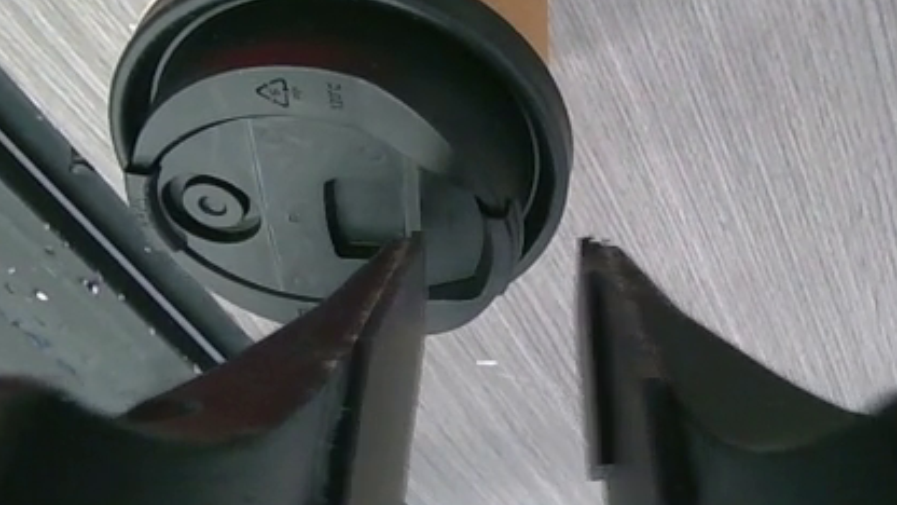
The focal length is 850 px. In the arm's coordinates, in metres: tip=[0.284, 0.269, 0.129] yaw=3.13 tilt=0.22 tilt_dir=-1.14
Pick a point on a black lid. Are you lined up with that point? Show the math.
Black lid: at (315, 100)
Spot straight below the gripper: (505, 239)
Gap right in the picture ≈ -0.030 m
Gap up in the picture ≈ 0.029 m
Picture right, in the arm's axes = (cos(yaw), sin(yaw)) = (cos(3.13), sin(3.13)) = (-1.000, 0.012)
Picture up, in the arm's axes = (-sin(yaw), cos(yaw)) = (-0.012, -1.000)
Move = gap right × picture right + gap up × picture up = -0.030 × (-1.000, 0.012) + 0.029 × (-0.012, -1.000) = (0.030, -0.029) m
New position = tip + move = (0.284, 0.269) + (0.030, -0.029) = (0.314, 0.240) m
Distance to move = √(0.030² + (-0.029)²) = 0.042 m
Lined up (within 0.02 m)? 0.042 ≥ 0.02, so no
